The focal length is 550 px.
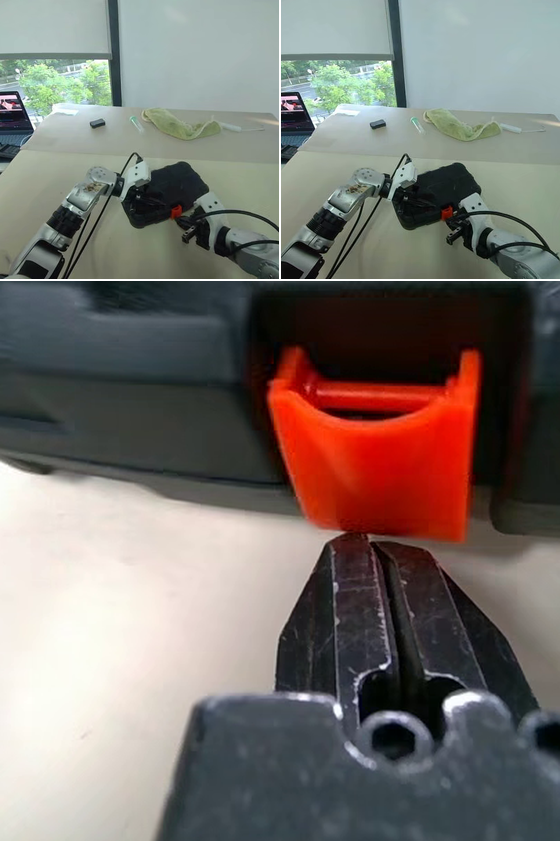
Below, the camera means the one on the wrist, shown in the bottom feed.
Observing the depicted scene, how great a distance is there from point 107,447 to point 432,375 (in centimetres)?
5.6

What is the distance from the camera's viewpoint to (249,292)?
65mm

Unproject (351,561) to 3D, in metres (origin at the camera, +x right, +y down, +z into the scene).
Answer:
(0.011, 0.000, 0.083)

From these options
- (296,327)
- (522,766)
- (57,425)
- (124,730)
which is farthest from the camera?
(124,730)

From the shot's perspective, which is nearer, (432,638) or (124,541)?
(432,638)

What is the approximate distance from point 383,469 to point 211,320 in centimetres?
2.8

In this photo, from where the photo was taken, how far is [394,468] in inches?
2.78

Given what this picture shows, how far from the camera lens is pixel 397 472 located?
0.234ft

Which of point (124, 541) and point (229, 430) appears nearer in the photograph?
point (229, 430)

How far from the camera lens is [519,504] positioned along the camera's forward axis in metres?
0.08

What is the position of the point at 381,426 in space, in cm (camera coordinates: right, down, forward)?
(1.3, -1.7, 6.6)

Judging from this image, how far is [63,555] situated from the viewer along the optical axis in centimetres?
13.4

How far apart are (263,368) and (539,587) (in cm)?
6.4

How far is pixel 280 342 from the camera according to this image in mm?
71

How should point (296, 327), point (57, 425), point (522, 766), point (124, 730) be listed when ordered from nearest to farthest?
1. point (522, 766)
2. point (296, 327)
3. point (57, 425)
4. point (124, 730)

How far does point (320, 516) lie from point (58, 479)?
0.09m

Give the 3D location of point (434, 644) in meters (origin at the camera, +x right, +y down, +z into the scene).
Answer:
(0.019, 0.010, 0.066)

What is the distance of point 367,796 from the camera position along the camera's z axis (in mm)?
47

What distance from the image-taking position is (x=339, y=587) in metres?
0.08

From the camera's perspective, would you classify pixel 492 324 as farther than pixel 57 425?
No

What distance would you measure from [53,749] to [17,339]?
3.19 inches

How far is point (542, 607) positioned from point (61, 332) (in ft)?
0.29

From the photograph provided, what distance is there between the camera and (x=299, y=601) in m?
0.08
